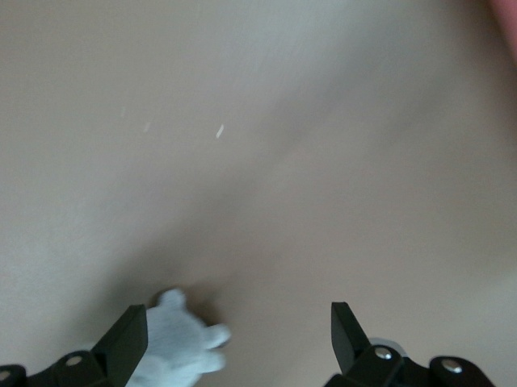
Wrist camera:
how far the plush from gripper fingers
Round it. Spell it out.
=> fifteen centimetres
